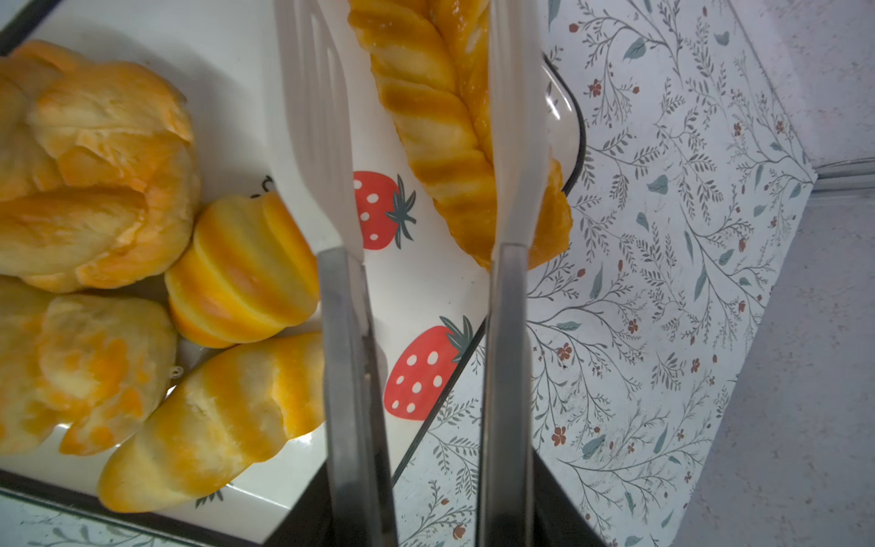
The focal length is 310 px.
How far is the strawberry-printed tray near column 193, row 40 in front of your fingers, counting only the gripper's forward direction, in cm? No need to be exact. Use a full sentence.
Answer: The strawberry-printed tray near column 193, row 40 lies ahead of the gripper tips, along the gripper axis, by 12cm.
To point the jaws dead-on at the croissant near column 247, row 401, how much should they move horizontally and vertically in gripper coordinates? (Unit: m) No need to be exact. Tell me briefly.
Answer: Move 0.09m left and 0.03m down.
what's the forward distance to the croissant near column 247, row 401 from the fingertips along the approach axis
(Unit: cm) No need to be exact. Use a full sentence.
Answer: Along the gripper's pointing direction, the croissant near column 247, row 401 lies ahead of the fingertips by 4cm.
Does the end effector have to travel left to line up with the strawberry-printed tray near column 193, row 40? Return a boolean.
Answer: true
